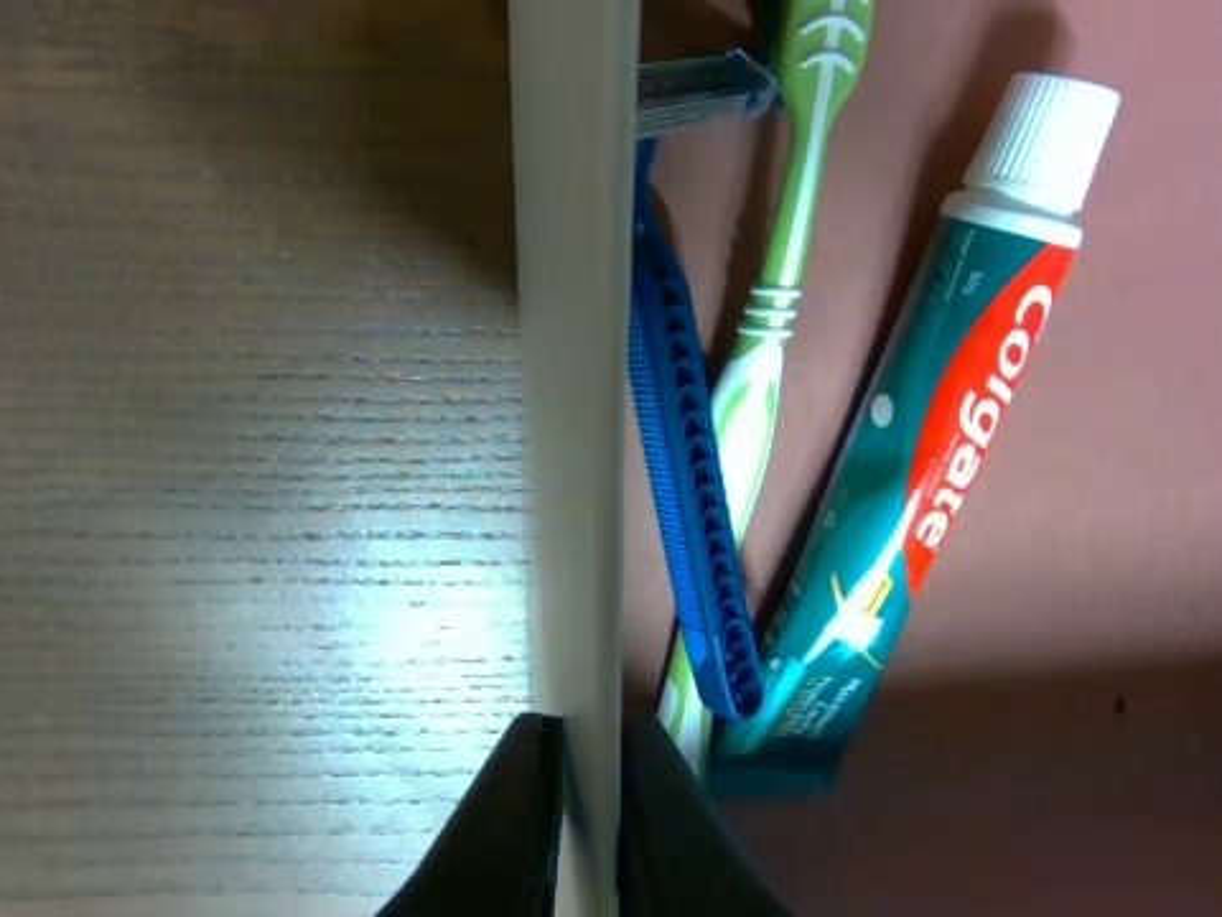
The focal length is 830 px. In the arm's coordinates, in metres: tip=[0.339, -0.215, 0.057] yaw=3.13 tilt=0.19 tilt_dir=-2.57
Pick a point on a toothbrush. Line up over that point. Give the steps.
Toothbrush: pixel (821, 47)
Spot straight below the gripper: (509, 516)
Offset right in the image ~ 0.048 m
Offset up in the image ~ 0.081 m
Image right, in the arm's axes = (cos(yaw), sin(yaw)) = (cos(3.13), sin(3.13)) = (-1.000, 0.012)
Image up, in the arm's axes = (-sin(yaw), cos(yaw)) = (-0.012, -1.000)
Move = offset right * image right + offset up * image up = 0.048 * (-1.000, 0.012) + 0.081 * (-0.012, -1.000) = (-0.049, -0.080) m
New position = tip + move = (0.339, -0.215) + (-0.049, -0.080) = (0.290, -0.295) m
Distance to move = sqrt((-0.049)**2 + (-0.080)**2) = 0.094 m
Already lined up (within 0.02 m)? 0.094 >= 0.02, so no
